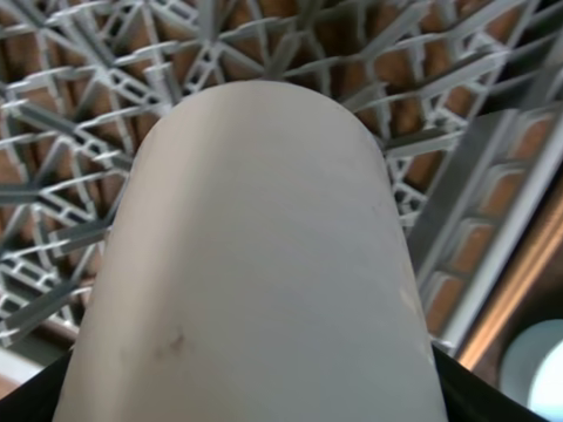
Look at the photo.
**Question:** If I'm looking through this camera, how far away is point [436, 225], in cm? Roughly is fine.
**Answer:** 28

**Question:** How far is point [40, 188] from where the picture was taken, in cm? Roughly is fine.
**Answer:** 26

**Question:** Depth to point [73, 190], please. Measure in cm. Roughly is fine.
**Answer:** 27

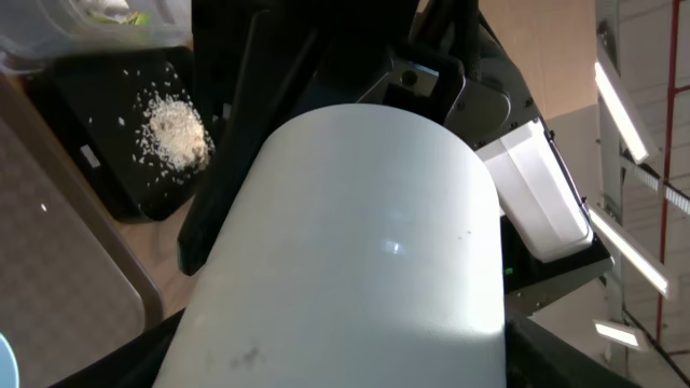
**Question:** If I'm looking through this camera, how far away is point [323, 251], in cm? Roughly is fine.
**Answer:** 6

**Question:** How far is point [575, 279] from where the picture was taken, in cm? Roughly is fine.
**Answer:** 33

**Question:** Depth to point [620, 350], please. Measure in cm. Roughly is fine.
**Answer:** 354

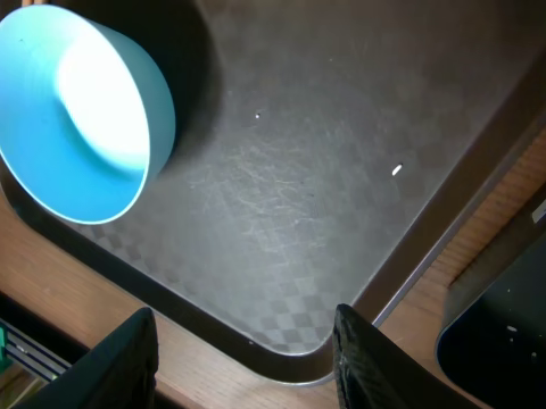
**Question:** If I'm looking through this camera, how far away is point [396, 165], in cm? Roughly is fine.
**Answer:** 19

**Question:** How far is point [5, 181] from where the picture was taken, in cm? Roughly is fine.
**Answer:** 28

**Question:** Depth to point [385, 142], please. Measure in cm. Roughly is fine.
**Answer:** 19

